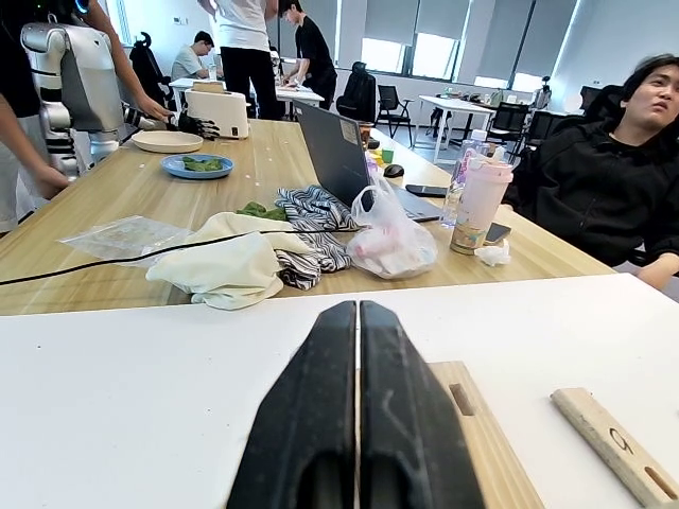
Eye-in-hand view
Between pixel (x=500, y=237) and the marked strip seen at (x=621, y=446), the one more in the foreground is the marked strip seen at (x=621, y=446).
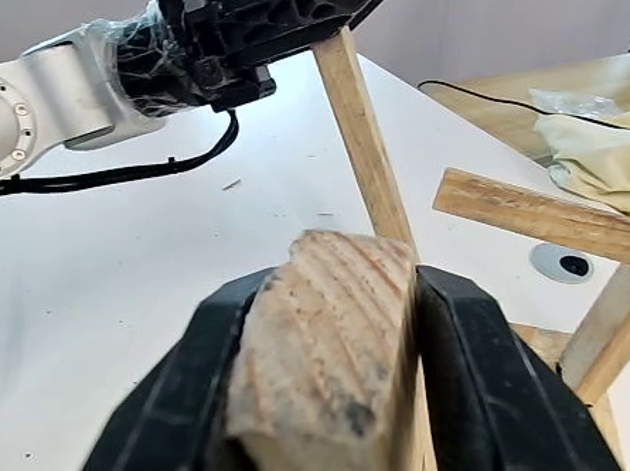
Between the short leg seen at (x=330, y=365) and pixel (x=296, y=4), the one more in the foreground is the short leg seen at (x=330, y=365).
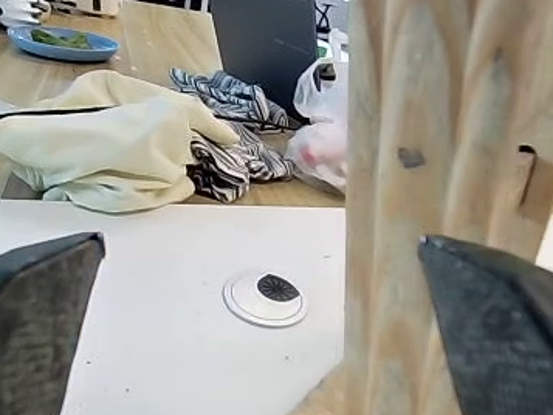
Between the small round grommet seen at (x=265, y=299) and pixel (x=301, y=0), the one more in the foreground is the small round grommet seen at (x=265, y=299).
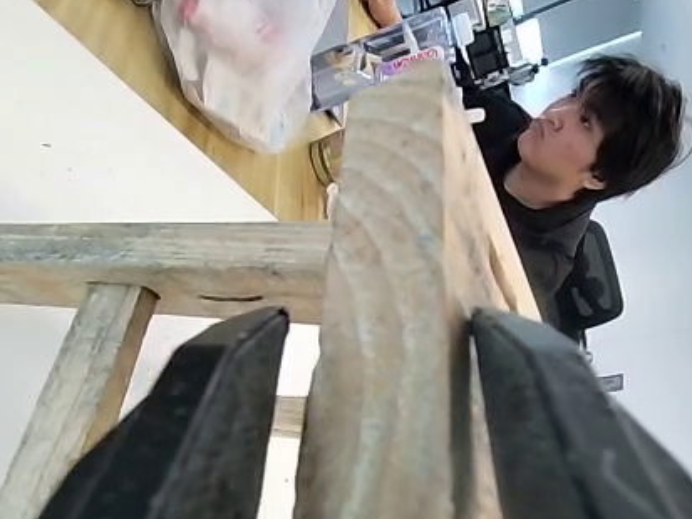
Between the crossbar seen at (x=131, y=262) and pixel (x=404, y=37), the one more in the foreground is the crossbar seen at (x=131, y=262).
